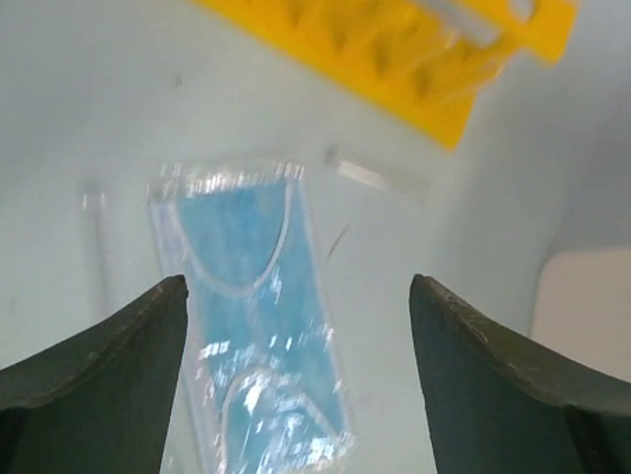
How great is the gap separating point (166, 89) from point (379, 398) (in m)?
0.235

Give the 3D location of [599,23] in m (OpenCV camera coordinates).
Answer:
(0.231, -0.174, 0.440)

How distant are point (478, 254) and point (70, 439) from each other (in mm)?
349

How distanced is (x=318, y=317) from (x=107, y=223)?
138 millimetres

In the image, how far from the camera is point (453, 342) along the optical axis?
0.107 metres

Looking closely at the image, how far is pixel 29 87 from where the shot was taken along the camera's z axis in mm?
290

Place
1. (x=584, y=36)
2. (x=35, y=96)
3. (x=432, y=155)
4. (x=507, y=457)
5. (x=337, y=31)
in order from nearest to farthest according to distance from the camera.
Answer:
1. (x=507, y=457)
2. (x=35, y=96)
3. (x=337, y=31)
4. (x=432, y=155)
5. (x=584, y=36)

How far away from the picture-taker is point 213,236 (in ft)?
1.059

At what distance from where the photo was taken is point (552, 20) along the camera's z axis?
305 mm

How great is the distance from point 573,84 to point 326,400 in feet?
1.012

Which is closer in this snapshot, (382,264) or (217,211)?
(217,211)

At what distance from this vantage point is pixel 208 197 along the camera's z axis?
0.322 meters

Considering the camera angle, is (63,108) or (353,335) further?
(353,335)

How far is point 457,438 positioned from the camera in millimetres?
107

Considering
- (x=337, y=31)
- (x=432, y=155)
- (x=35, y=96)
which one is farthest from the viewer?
(x=432, y=155)

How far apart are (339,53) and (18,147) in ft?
0.644

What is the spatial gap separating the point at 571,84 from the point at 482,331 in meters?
0.391

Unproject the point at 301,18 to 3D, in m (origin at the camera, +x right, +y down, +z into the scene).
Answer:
(-0.009, -0.136, 0.336)

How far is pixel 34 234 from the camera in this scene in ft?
0.946

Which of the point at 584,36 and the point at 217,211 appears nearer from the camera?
the point at 217,211

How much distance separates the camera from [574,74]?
42.9 cm

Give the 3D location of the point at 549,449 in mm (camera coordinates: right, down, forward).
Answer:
(28, 26, 67)

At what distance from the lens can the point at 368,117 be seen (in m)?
0.363
